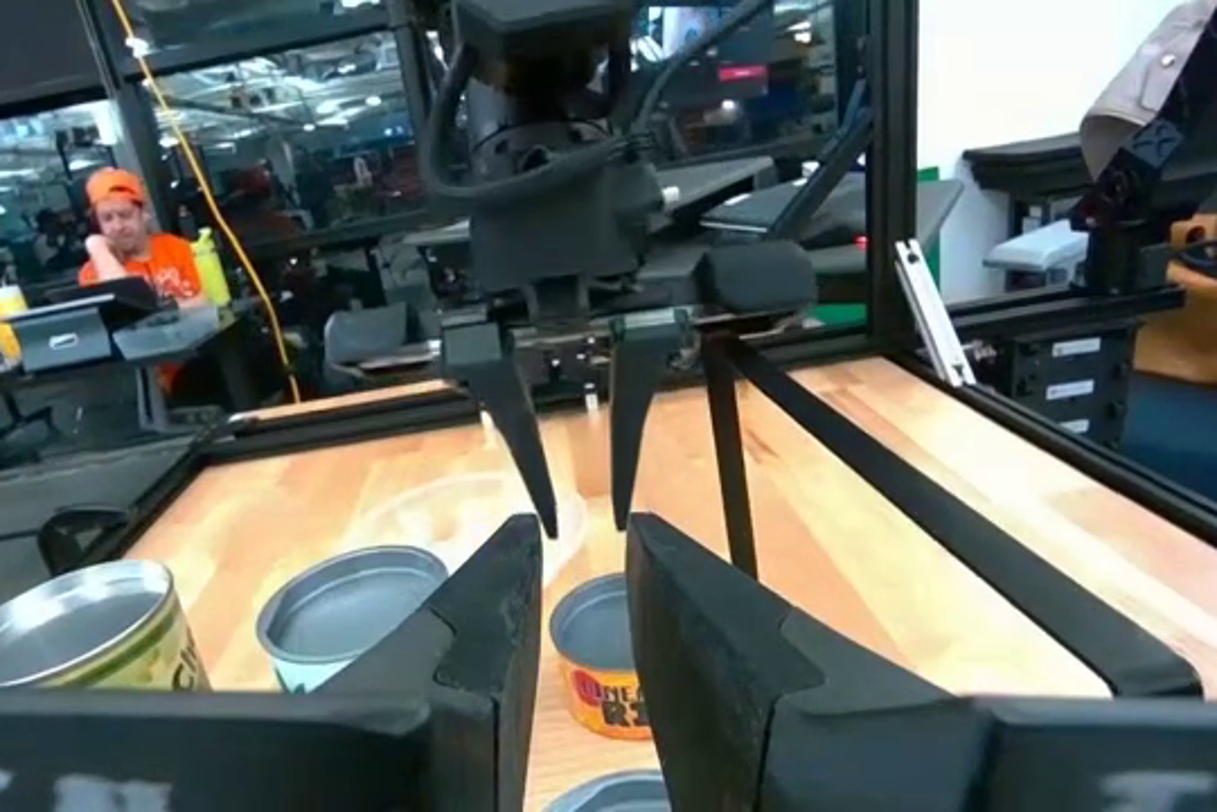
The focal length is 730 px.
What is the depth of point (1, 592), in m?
2.547
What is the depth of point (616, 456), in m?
0.285
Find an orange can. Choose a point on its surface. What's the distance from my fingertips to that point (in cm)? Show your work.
Where the fingertips would meet: pixel (578, 540), depth ~ 11.0 cm
Orange can: pixel (591, 610), depth ~ 30.4 cm
Forward = object depth - fingertip depth = 30.4 - 11.0 = 19.4 cm
Right of the fingertips ~ 2.3 cm
Down from the fingertips ~ 6.3 cm
Total distance = sqrt(forward**2 + right**2 + down**2) = sqrt(19.4**2 + 2.3**2 + 6.3**2) = 20.5 cm
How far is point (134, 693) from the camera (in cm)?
3.6
